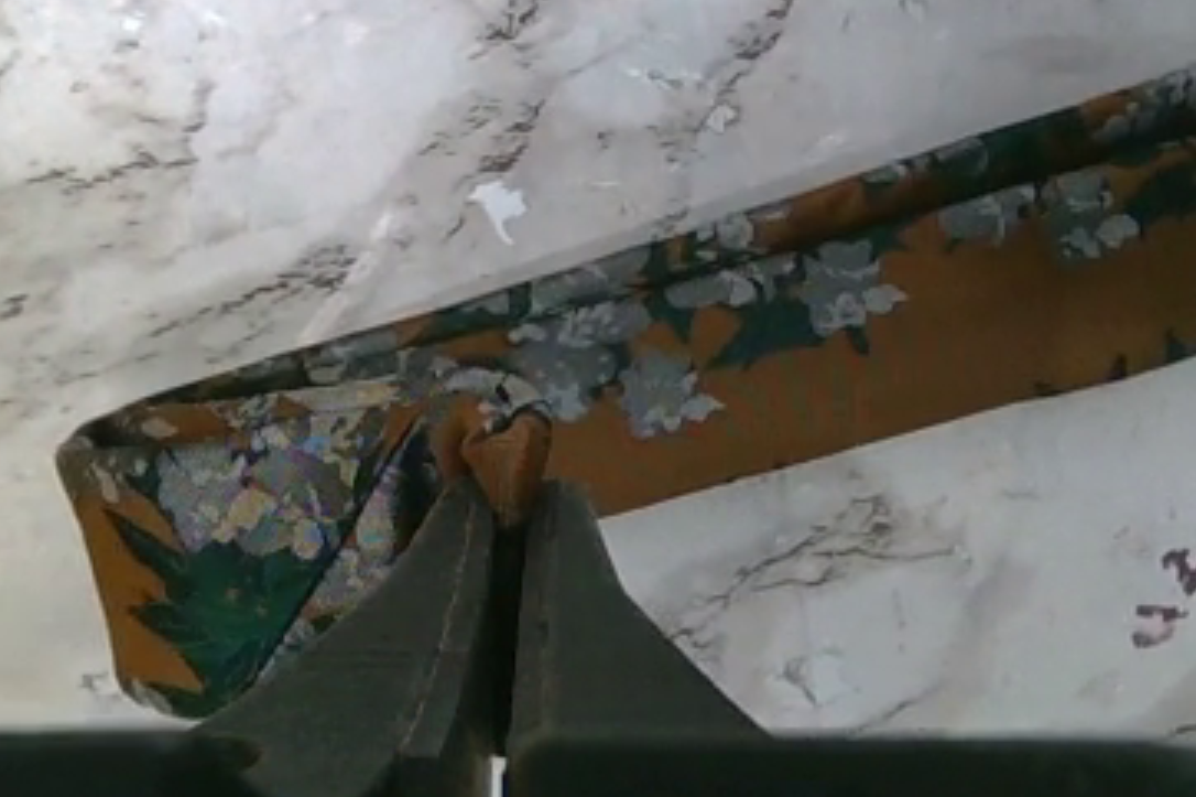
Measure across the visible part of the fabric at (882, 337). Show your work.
Physical size ≈ 3.8 cm
Endpoints: (829, 187), (914, 426)
Apparent size = √((914 − 829)² + (426 − 187)²) = 254 px
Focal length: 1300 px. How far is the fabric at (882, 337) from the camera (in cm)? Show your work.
Distance = focal length × physical size / apparent size = 1300 × 3.8 / 254 = 19.4 cm
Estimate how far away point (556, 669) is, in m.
0.091
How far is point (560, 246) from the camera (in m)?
0.194
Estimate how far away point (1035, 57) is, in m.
0.196
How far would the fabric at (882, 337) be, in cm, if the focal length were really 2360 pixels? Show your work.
Distance = focal length × physical size / apparent size = 2360 × 3.8 / 254 = 35.3 cm
